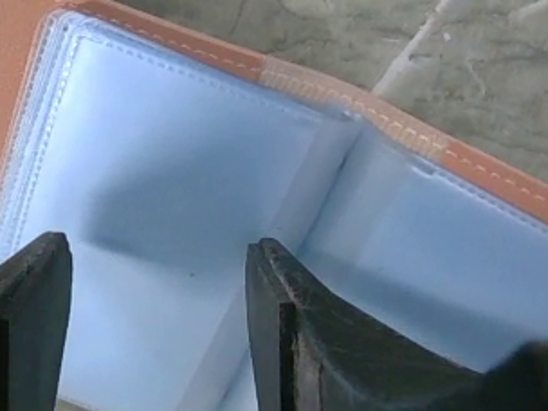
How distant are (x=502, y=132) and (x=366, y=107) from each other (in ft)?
0.088

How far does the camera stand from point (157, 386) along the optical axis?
169 mm

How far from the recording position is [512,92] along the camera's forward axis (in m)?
0.144

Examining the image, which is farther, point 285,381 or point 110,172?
point 110,172

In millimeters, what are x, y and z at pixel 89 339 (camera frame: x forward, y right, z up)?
(164, -43, -31)

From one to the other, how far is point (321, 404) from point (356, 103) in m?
0.081

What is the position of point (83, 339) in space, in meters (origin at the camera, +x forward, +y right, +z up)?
(0.164, -0.045, -0.032)

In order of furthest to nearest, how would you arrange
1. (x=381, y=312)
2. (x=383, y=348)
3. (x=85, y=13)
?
(x=381, y=312) → (x=85, y=13) → (x=383, y=348)

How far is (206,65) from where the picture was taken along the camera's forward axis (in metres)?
0.138

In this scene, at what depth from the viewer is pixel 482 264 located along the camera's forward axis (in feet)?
0.477

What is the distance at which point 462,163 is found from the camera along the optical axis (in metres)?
0.148

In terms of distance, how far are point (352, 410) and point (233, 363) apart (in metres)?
0.105

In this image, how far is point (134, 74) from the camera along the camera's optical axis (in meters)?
0.136

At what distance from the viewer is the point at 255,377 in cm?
17.1

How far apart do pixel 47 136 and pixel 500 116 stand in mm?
92

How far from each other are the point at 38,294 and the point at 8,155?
39mm

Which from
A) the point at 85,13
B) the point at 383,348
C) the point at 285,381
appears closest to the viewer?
the point at 383,348

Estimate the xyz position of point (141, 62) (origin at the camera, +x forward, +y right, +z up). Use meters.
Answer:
(0.135, -0.026, 0.028)

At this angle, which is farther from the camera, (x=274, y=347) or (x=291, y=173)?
(x=291, y=173)

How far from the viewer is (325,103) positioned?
0.476ft

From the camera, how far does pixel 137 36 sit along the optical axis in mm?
134

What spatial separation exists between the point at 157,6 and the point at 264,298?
0.238 ft

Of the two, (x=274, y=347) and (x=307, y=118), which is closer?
(x=274, y=347)
